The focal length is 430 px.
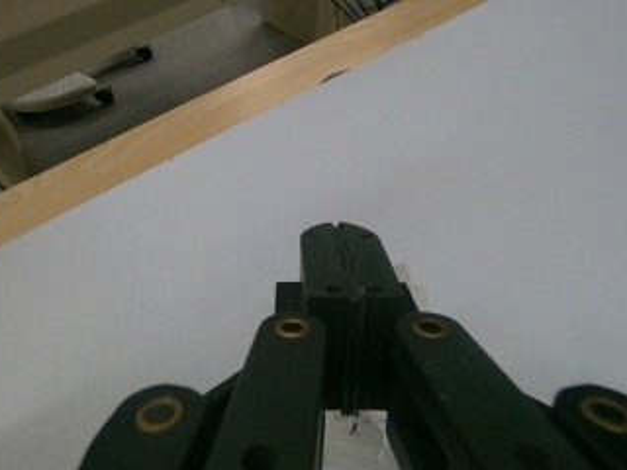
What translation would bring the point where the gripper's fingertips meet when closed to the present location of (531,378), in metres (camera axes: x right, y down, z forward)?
(0.071, 0.042, 0.035)

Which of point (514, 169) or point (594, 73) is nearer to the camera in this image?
point (514, 169)

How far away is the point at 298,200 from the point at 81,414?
13.7 centimetres

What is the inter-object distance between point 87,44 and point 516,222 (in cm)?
124.8

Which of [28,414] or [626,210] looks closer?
[28,414]

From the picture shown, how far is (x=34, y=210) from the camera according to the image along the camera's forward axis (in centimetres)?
28.9

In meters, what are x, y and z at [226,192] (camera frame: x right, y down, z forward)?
(-0.049, -0.024, 0.237)

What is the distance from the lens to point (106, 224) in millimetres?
236

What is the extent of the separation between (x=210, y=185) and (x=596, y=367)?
0.645 ft

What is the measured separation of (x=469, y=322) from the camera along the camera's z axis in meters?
0.166

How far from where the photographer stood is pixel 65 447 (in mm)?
157

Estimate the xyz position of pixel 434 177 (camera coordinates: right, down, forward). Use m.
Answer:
(0.061, -0.029, 0.219)

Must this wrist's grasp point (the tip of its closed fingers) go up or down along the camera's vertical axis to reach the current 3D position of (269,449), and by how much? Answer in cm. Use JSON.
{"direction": "down", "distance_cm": 1.8}

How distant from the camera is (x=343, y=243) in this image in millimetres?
115

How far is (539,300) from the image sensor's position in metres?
0.167

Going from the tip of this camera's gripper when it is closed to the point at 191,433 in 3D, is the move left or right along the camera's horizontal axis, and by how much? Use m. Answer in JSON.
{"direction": "left", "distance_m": 0.020}

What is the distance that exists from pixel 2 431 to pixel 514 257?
0.725ft

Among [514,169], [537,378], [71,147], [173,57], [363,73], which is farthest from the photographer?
[173,57]

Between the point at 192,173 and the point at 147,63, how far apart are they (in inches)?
73.35

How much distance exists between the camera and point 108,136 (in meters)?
1.494

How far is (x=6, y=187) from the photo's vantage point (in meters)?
1.166

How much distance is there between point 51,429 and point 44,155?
1.621 metres

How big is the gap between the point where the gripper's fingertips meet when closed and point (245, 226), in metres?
0.112

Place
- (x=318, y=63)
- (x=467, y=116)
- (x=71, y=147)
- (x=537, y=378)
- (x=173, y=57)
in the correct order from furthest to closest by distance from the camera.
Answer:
(x=173, y=57)
(x=71, y=147)
(x=318, y=63)
(x=467, y=116)
(x=537, y=378)

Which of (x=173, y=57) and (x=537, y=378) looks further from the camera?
(x=173, y=57)

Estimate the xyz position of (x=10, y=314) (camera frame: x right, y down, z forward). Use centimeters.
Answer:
(-15.2, 4.0, 20.4)

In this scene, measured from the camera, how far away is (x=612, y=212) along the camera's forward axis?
0.188 metres
